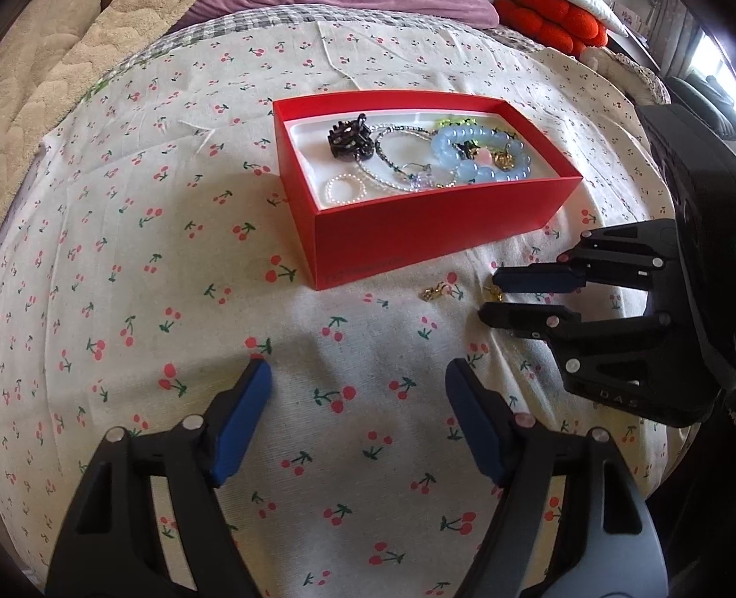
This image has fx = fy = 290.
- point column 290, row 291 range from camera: 13 cm
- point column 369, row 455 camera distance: 11 cm
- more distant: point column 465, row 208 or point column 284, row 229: point column 284, row 229
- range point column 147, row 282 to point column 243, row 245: 6 cm
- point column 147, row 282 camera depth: 13 cm
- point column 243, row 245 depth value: 14 cm
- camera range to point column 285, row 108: 13 cm
